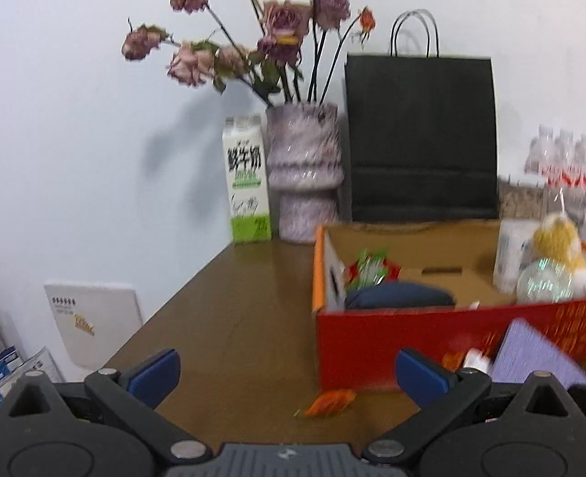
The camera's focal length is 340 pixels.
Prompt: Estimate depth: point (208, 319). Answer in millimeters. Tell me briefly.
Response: I'd estimate 358 millimeters.

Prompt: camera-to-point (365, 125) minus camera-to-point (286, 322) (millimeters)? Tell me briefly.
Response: 190 millimeters farther.

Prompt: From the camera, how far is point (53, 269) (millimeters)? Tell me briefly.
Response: Roughly 910 millimeters.

